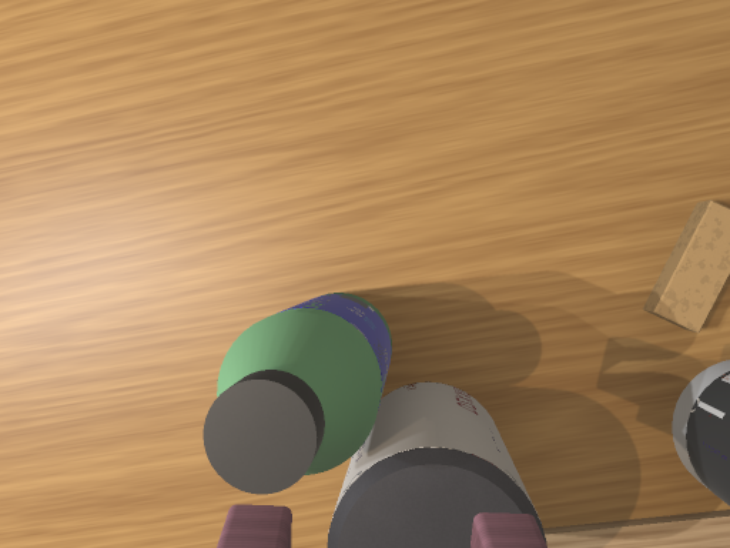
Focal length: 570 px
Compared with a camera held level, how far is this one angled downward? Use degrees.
roughly 85 degrees
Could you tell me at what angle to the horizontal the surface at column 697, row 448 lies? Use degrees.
roughly 90 degrees
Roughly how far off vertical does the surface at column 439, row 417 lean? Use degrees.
roughly 0 degrees
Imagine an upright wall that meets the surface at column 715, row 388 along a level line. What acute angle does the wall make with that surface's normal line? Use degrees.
roughly 90 degrees
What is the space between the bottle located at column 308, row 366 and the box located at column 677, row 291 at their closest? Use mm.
roughly 126 mm
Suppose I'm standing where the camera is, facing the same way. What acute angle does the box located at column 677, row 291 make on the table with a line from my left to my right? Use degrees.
roughly 64 degrees
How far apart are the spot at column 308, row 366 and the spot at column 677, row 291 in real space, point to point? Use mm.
roughly 193 mm
